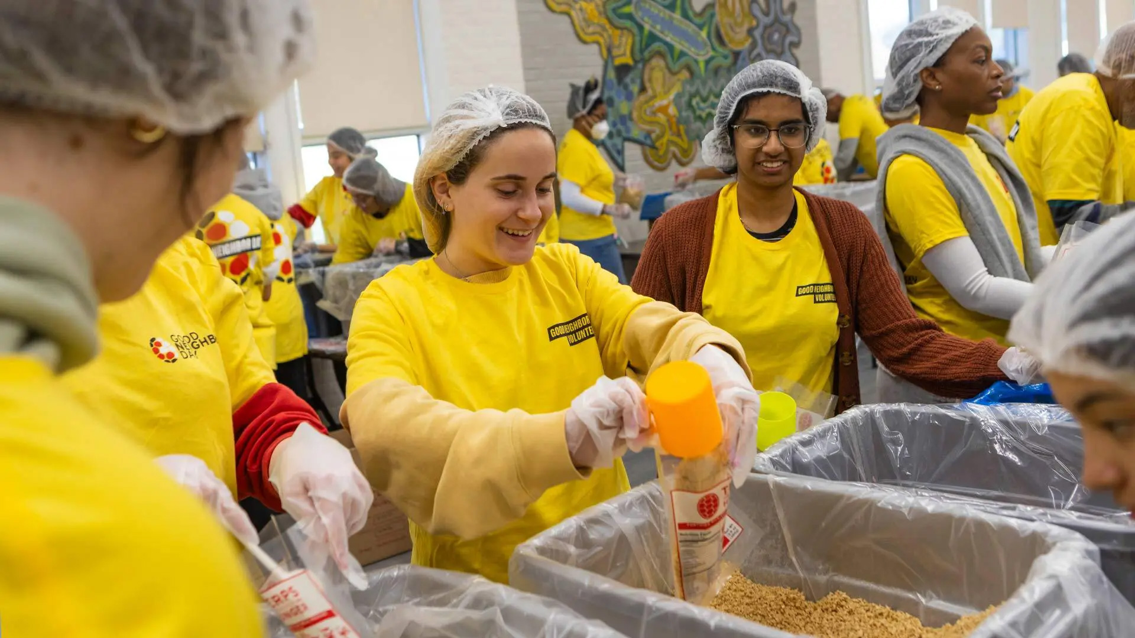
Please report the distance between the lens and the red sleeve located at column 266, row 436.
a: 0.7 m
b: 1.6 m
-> b
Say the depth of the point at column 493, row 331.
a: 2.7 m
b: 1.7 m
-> b
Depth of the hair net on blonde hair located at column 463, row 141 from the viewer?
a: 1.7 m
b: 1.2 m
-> a
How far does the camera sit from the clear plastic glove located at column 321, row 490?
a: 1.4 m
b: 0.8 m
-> a
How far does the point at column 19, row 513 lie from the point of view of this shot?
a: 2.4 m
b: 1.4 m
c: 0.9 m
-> c
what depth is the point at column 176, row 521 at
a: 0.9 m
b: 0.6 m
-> a
